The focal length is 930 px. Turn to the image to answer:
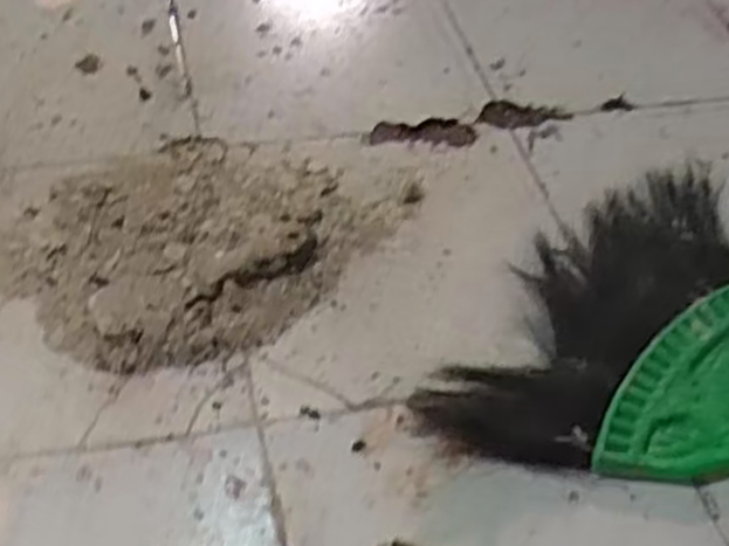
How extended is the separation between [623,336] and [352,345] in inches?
8.32

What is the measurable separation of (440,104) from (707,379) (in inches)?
14.67

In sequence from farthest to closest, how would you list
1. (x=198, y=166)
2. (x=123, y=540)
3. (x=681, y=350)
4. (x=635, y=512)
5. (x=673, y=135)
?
(x=673, y=135) → (x=198, y=166) → (x=681, y=350) → (x=635, y=512) → (x=123, y=540)

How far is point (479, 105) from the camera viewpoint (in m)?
0.957

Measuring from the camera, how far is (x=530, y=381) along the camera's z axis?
71.4cm

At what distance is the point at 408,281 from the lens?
79.1cm

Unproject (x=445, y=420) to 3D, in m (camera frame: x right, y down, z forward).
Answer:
(0.057, 0.106, 0.680)

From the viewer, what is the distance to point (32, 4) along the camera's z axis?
0.980 metres

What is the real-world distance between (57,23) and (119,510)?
0.568m

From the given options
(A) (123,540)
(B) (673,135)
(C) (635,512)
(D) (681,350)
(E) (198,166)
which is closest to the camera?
(A) (123,540)

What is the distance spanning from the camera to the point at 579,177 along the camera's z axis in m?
0.883

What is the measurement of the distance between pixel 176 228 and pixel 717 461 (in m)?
0.458

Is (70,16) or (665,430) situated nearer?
(665,430)

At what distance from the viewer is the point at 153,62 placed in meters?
0.952

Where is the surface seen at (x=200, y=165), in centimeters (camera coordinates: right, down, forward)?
(-15.1, -9.9, 85.4)

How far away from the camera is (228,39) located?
3.236 feet

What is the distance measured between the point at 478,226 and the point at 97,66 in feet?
1.372

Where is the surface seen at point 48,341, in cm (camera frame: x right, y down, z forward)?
(-24.3, 5.3, 69.8)

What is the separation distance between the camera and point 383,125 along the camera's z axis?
93.0cm

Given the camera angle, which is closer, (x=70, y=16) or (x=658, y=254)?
(x=658, y=254)

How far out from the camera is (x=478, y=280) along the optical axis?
79.1 cm

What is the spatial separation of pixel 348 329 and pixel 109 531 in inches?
9.63

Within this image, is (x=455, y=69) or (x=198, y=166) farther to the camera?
(x=455, y=69)
